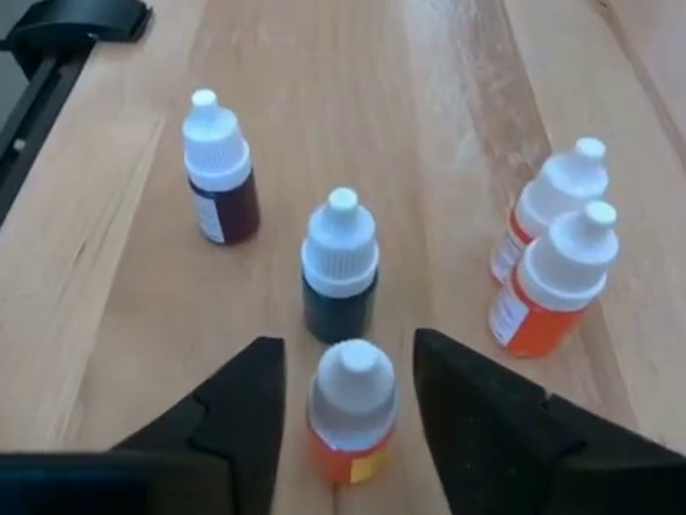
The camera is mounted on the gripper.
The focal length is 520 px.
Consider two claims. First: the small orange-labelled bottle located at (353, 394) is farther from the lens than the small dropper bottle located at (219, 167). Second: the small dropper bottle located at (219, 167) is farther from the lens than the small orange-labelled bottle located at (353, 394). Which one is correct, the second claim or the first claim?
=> the second claim
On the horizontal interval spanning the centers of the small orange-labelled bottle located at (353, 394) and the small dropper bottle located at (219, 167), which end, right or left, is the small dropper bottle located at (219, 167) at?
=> left
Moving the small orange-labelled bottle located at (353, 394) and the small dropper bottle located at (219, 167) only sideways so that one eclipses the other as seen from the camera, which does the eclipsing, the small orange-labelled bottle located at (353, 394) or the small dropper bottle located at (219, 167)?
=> the small orange-labelled bottle
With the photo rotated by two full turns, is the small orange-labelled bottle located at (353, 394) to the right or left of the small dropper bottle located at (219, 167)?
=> right
